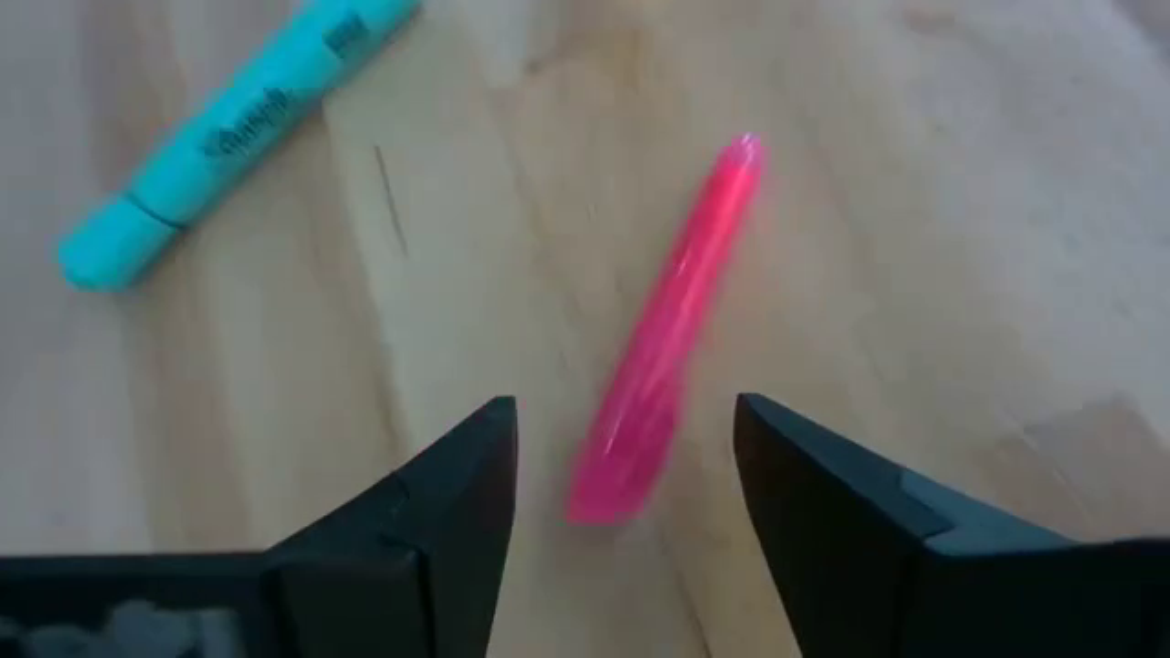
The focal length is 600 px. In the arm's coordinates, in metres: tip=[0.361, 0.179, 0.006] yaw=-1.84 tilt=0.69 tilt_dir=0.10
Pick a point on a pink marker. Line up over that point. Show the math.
Pink marker: at (662, 339)
Spot straight below the gripper: (653, 432)
Error right in the picture ≈ 0.003 m
Error up in the picture ≈ 0.019 m
Picture right, in the arm's axes = (cos(yaw), sin(yaw)) = (cos(-1.84), sin(-1.84)) = (-0.266, -0.964)
Picture up, in the arm's axes = (-sin(yaw), cos(yaw)) = (0.964, -0.266)
Move = error right * picture right + error up * picture up = 0.003 * (-0.266, -0.964) + 0.019 * (0.964, -0.266) = (0.018, -0.008) m
New position = tip + move = (0.361, 0.179) + (0.018, -0.008) = (0.379, 0.171) m
Distance to move = sqrt(0.018^2 + (-0.008)^2) = 0.01970 m
Lined up to begin with (within 0.02 m)? 0.01970 < 0.02, so yes
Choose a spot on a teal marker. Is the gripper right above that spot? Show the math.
Teal marker: at (229, 136)
Spot straight below the gripper: (653, 432)
Error right in the picture ≈ -0.108 m
Error up in the picture ≈ 0.079 m
Picture right, in the arm's axes = (cos(yaw), sin(yaw)) = (cos(-1.84), sin(-1.84)) = (-0.266, -0.964)
Picture up, in the arm's axes = (-sin(yaw), cos(yaw)) = (0.964, -0.266)
Move = error right * picture right + error up * picture up = -0.108 * (-0.266, -0.964) + 0.079 * (0.964, -0.266) = (0.105, 0.083) m
New position = tip + move = (0.361, 0.179) + (0.105, 0.083) = (0.466, 0.262) m
Distance to move = sqrt(0.105^2 + 0.083^2) = 0.134 m
Lined up (within 0.02 m)? 0.134 >= 0.02, so no
